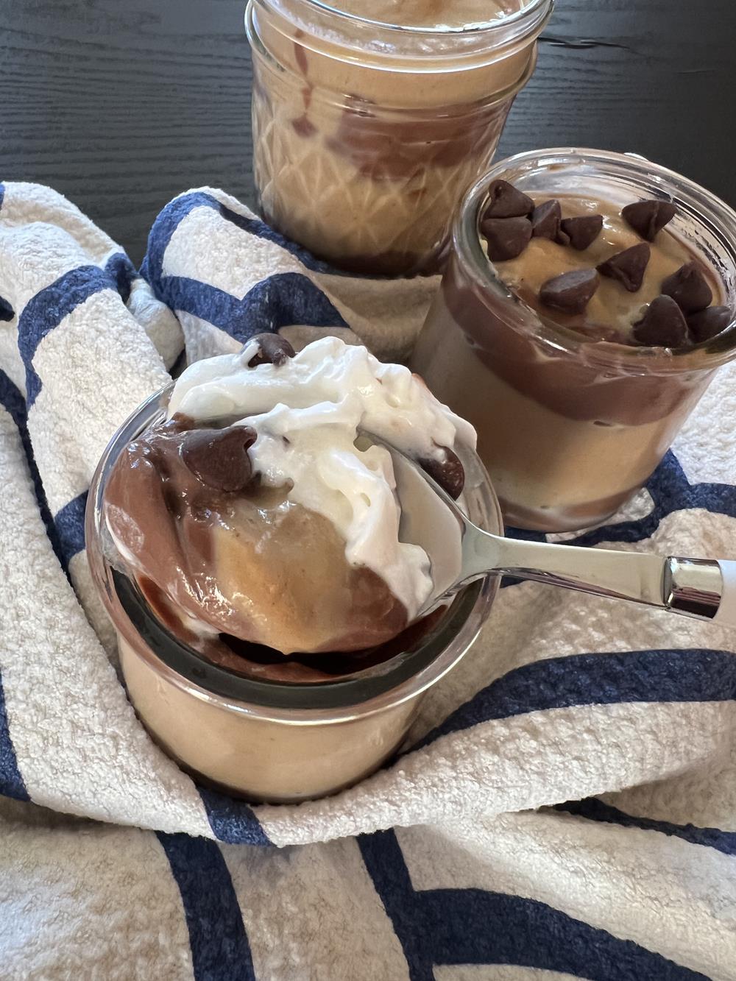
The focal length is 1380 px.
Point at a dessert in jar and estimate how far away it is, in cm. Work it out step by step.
Location: (279, 562)
Edges: (271, 798), (287, 342)
Span in the image = sqrt((287 - 271)^2 + (798 - 342)^2) = 456 px
True span: about 7.9 cm
Depth = focal length * true span / span in the image = 1380 * 7.9 / 456 = 23.9 cm
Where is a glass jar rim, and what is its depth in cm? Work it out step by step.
Location: (268, 692)
Edges: (91, 571), (439, 677)
Span in the image = sqrt((439 - 91)^2 + (677 - 571)^2) = 364 px
True span: about 6.4 cm
Depth = focal length * true span / span in the image = 1380 * 6.4 / 364 = 24.3 cm
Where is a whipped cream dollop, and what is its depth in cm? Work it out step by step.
Location: (327, 438)
Edges: (224, 355), (430, 576)
Span in the image = sqrt((430 - 224)^2 + (576 - 355)^2) = 302 px
True span: about 5.3 cm
Depth = focal length * true span / span in the image = 1380 * 5.3 / 302 = 24.2 cm
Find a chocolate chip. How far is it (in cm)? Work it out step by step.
Location: (220, 456)
Edges: (182, 444), (252, 467)
Span in the image = sqrt((252 - 182)^2 + (467 - 444)^2) = 74 px
True span: about 1.2 cm
Depth = focal length * true span / span in the image = 1380 * 1.2 / 74 = 22.4 cm
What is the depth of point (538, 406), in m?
0.290
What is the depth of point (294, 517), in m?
0.231
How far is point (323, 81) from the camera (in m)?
0.295
